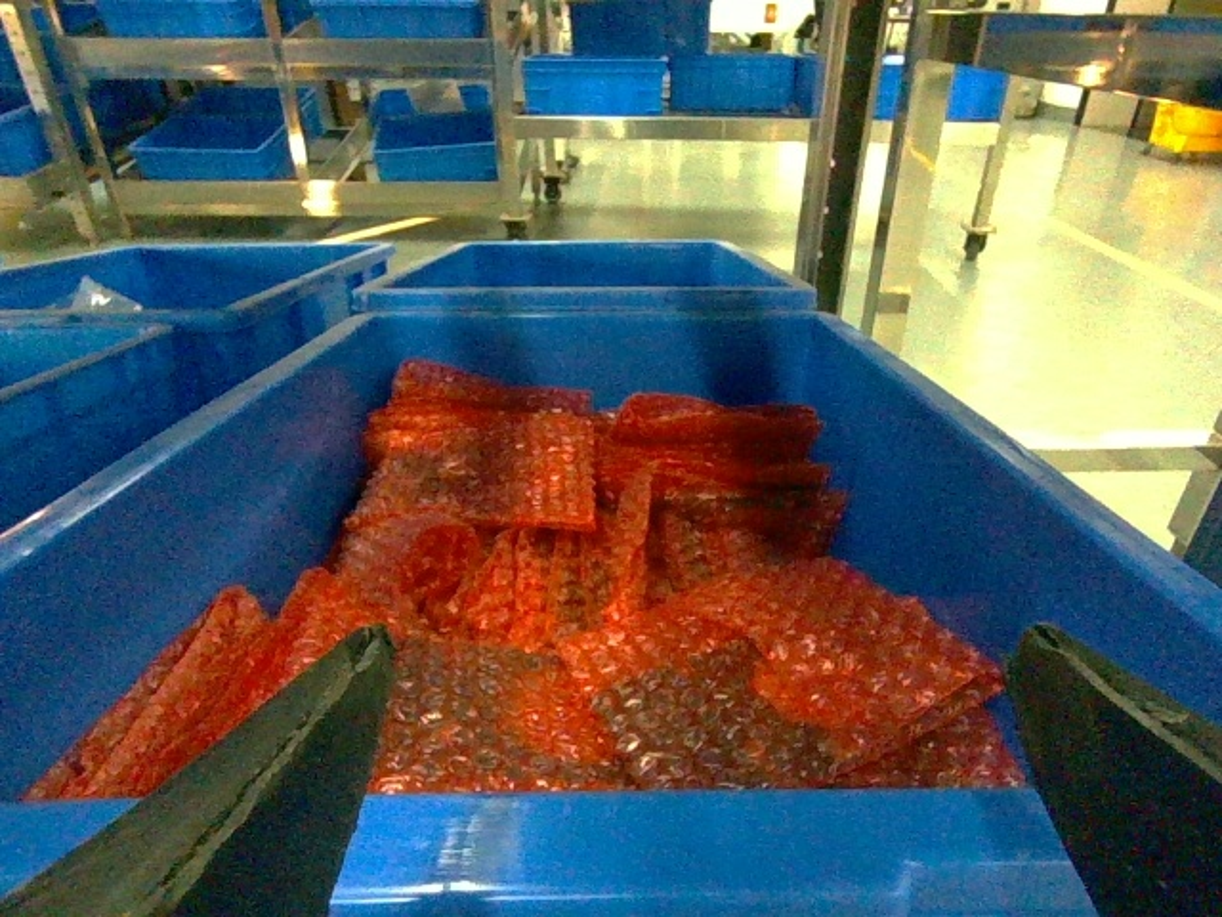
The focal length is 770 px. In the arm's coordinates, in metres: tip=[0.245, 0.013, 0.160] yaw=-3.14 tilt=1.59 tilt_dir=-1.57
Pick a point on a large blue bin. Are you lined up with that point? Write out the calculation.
Large blue bin: pixel (863, 845)
Going straight down, the gripper lands at: (679, 867)
Gap right in the picture ≈ 0.031 m
Gap up in the picture ≈ 0.004 m
Picture right, in the arm's axes = (cos(yaw), sin(yaw)) = (cos(-3.14), sin(-3.14)) = (-1.000, -0.002)
Picture up, in the arm's axes = (-sin(yaw), cos(yaw)) = (0.002, -1.000)
Move = gap right · picture right + gap up · picture up = 0.031 · (-1.000, -0.002) + 0.004 · (0.002, -1.000) = (-0.031, -0.004) m
New position = tip + move = (0.245, 0.013) + (-0.031, -0.004) = (0.214, 0.009) m
Length of the move = √((-0.031)² + (-0.004)²) = 0.031 m
Lined up (within 0.02 m)? 0.031 ≥ 0.02, so no
